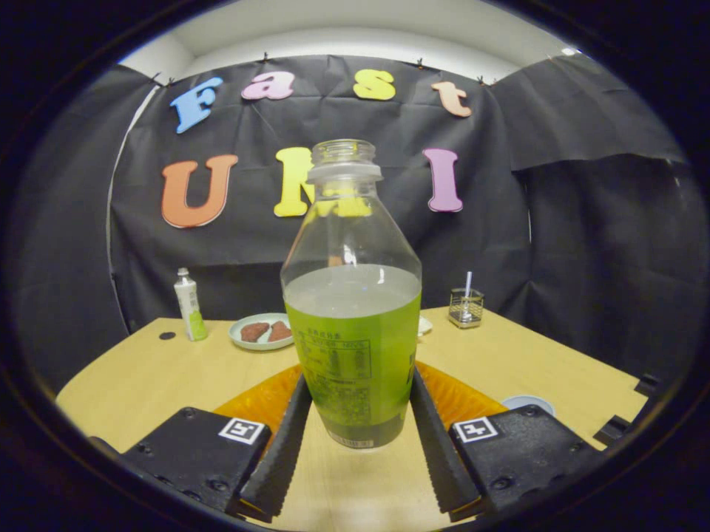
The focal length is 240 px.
Input: Let me check the distance from the surface at (466, 332) to the surface at (541, 253). (Unit: centimetres)
Output: 65.6 cm
Input: What's the depth of the surface at (456, 365) in this frame (centimetres)?
Output: 39.2 cm
Input: How much farther than the surface at (466, 332) is the surface at (549, 275) from the camera (centimetres)?
Output: 22.7 cm
Input: Camera distance of the surface at (541, 253) (centimetres)?
Output: 80.9 cm
Input: Estimate the camera's range to the surface at (255, 368). (Unit: centimetres)
Output: 39.6 cm
Input: Can you tell how far the surface at (444, 427) is from the camera (centimetres)?
Output: 7.0 cm
Input: Judge whether the surface at (203, 210) lies more than 30 cm away from the camera. Return a boolean.
Output: True
